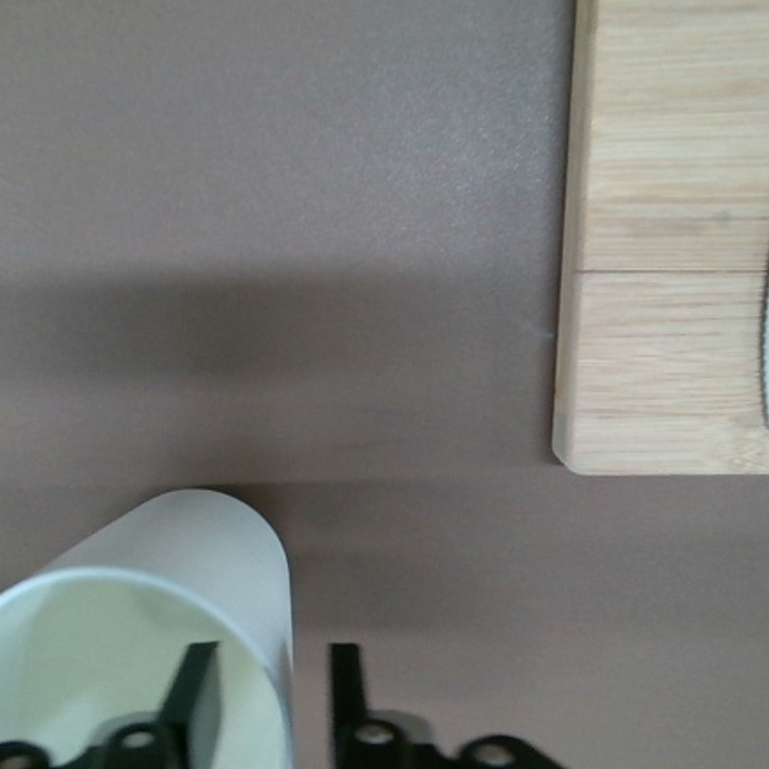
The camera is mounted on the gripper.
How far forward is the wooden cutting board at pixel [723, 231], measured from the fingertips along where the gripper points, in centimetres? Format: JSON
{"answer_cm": 1.9}
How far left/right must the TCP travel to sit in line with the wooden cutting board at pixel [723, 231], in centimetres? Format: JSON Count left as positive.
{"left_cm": -11.3}
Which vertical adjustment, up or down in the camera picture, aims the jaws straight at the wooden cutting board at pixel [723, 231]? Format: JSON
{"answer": "up"}
